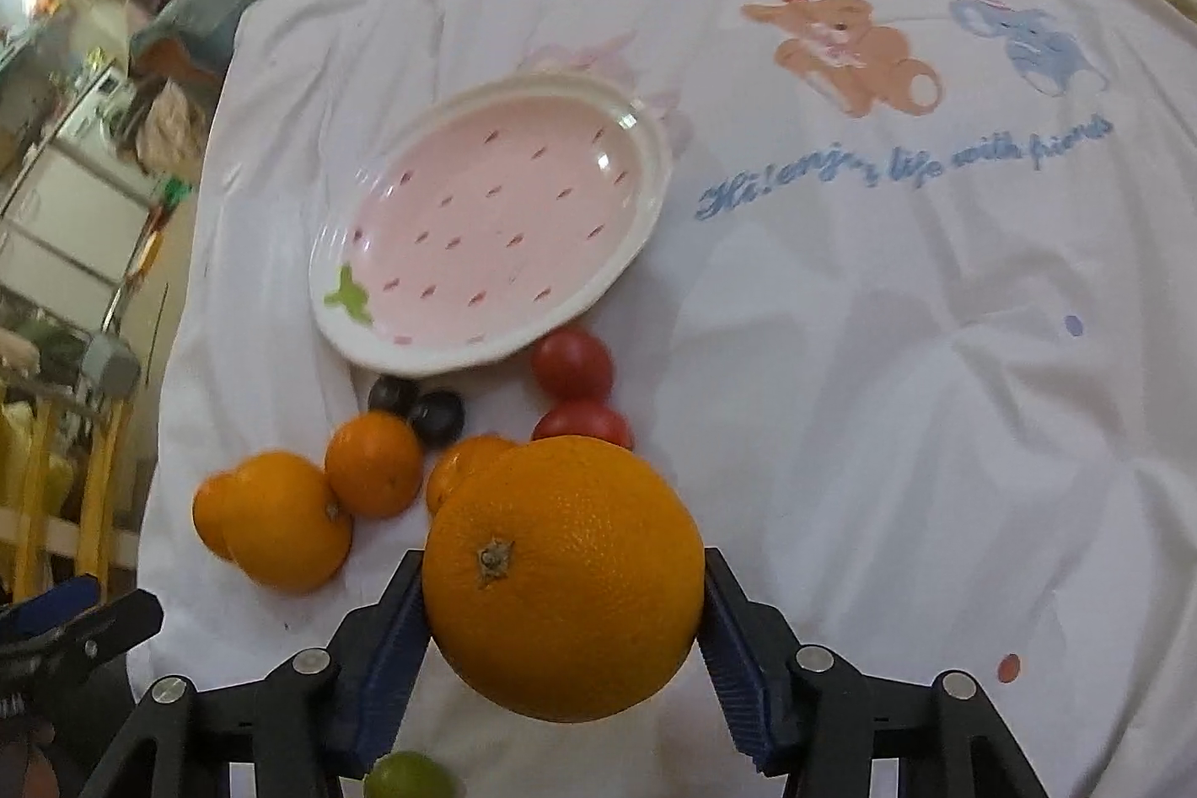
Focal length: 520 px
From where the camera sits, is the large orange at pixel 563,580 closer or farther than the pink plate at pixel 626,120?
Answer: closer
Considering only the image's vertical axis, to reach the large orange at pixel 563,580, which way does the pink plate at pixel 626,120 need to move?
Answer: down
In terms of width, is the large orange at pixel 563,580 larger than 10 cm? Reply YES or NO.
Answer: NO
